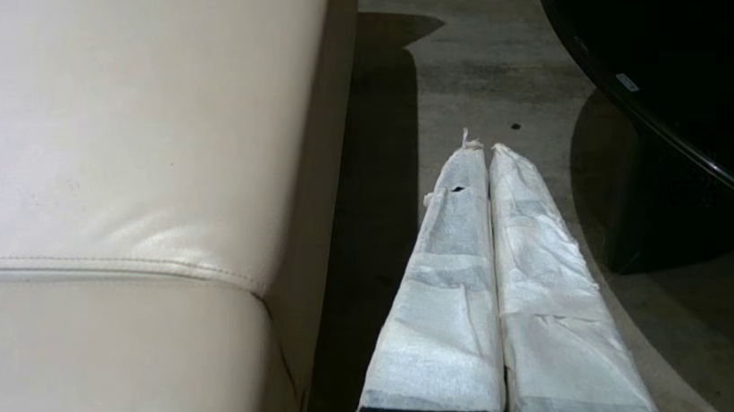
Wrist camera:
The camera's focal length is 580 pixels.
Q: Say the depth of the surface at <196, 236>.
A: 40.0 cm.
Q: Say the depth of the surface at <55, 140>.
A: 46.2 cm.
Q: Say the depth of the surface at <120, 392>.
A: 33.0 cm.
Q: Say the depth of the surface at <663, 373>.
A: 76.1 cm.
Q: Say the depth of the surface at <56, 203>.
A: 42.2 cm.
Q: Say the depth of the surface at <278, 203>.
A: 43.0 cm.
Q: Distance of the surface at <119, 345> relative to the surface at <278, 203>?
A: 13.8 cm.
Q: Please report the distance between the lens and the surface at <119, 345>.
A: 34.9 cm.
